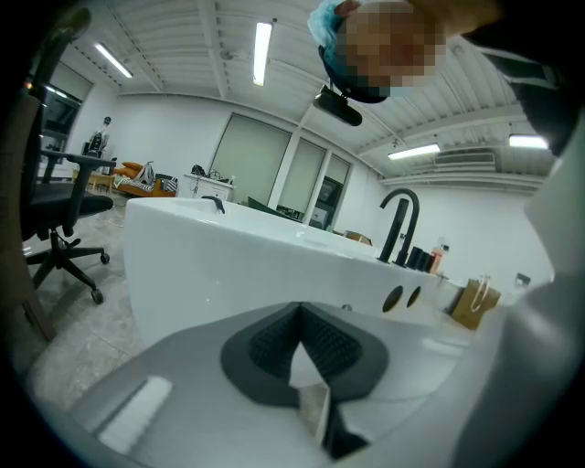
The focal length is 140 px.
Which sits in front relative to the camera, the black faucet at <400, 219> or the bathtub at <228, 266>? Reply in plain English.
Of the black faucet at <400, 219> and the bathtub at <228, 266>, the lower depth value goes to the bathtub.
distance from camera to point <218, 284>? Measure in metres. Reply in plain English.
The camera sees point <218, 284> at a depth of 0.181 metres.
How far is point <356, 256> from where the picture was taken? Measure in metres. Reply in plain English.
The z-distance from the camera to point <356, 256> is 0.273 metres.
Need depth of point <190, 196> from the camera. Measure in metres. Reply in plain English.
The camera is separated from point <190, 196> by 2.103 metres.
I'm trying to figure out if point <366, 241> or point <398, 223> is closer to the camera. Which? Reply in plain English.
Of point <398, 223> and point <366, 241>, the one nearer the lens is point <398, 223>.
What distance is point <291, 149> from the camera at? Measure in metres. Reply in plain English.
The camera sees point <291, 149> at a depth of 2.836 metres.
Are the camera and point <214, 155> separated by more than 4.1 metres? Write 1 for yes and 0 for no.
0
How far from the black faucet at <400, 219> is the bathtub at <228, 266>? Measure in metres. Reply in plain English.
As the crow flies, the bathtub at <228, 266> to the black faucet at <400, 219> is 0.415 metres.
